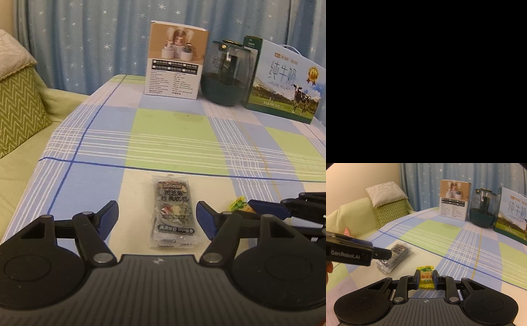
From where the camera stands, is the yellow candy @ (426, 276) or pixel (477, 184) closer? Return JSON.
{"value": "yellow candy @ (426, 276)"}
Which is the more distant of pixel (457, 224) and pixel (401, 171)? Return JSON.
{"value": "pixel (401, 171)"}
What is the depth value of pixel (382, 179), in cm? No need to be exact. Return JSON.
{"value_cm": 98}
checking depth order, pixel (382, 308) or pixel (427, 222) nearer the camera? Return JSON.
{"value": "pixel (382, 308)"}
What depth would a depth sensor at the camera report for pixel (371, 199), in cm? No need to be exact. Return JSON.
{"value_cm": 84}
